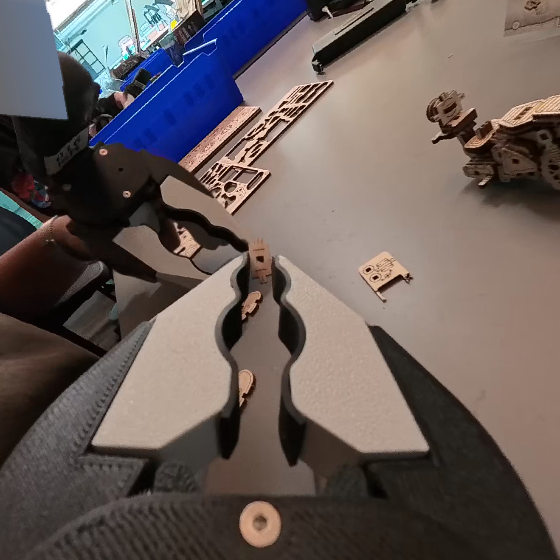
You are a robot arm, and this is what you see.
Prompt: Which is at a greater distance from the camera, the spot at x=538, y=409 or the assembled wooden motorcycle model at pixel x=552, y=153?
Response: The assembled wooden motorcycle model at pixel x=552, y=153.

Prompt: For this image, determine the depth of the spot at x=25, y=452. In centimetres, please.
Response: 6.0 centimeters.

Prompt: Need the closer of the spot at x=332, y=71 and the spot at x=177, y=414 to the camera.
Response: The spot at x=177, y=414.

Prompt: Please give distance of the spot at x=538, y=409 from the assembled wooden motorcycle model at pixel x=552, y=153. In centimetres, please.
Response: 12.0 centimeters.

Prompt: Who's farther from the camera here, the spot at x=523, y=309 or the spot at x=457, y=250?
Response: The spot at x=457, y=250.

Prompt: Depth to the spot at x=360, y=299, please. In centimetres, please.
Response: 21.4 centimeters.

